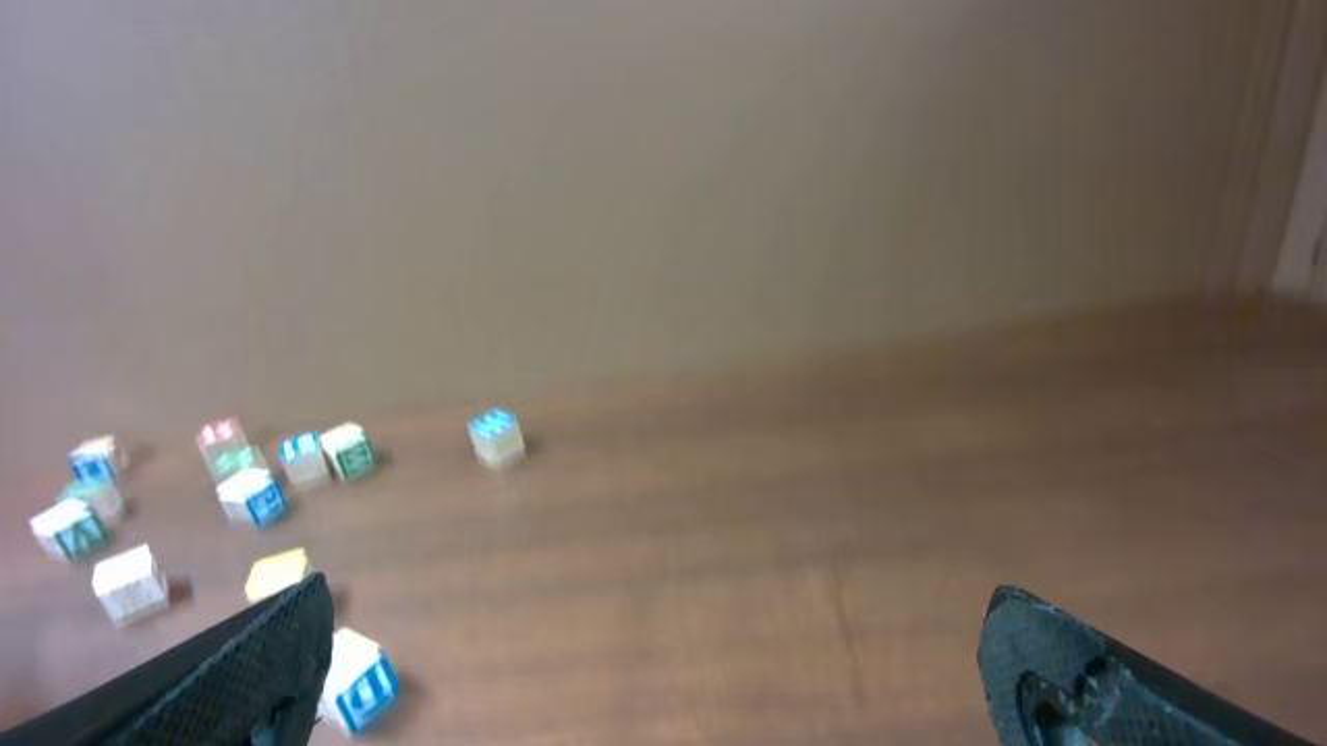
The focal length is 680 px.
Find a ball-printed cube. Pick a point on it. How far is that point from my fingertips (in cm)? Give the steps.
Where the fingertips would meet: at (655, 617), depth ≈ 9.5 cm
Ball-printed cube: at (494, 427), depth ≈ 52.7 cm
Ahead = object depth - fingertip depth = 52.7 - 9.5 = 43.2 cm
Right of the fingertips ≈ -12.7 cm
Down from the fingertips ≈ 1.0 cm
Total distance = √(ahead² + right² + down²) = √(43.2² + (-12.7)² + 1.0²) = 45.0 cm
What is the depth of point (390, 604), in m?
0.397
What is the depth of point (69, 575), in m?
0.480
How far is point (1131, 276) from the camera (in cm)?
60.9
